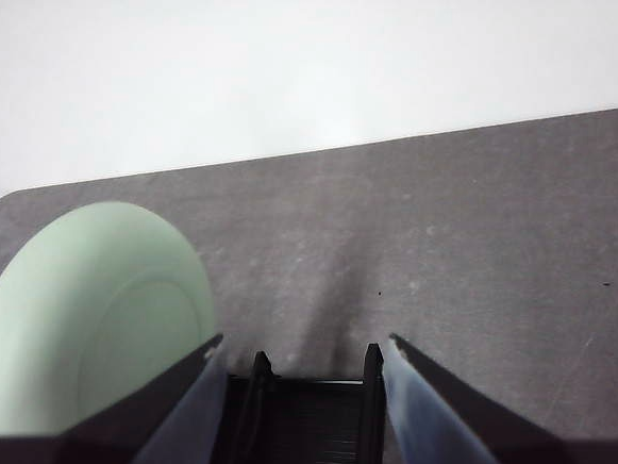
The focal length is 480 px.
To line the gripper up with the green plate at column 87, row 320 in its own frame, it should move 12.4cm left and 6.1cm down.
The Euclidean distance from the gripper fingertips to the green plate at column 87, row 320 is 19.4cm.
